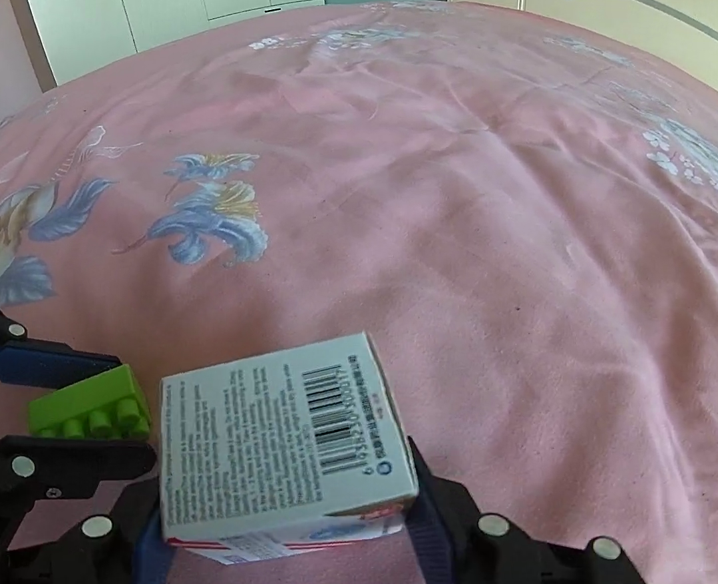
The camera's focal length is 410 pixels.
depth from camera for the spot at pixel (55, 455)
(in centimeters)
8.3
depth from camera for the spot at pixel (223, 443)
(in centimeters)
7.9
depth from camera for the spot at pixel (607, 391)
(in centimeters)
13.0
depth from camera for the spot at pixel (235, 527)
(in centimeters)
6.7
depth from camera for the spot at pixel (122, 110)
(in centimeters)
36.8
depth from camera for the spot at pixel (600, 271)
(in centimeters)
18.1
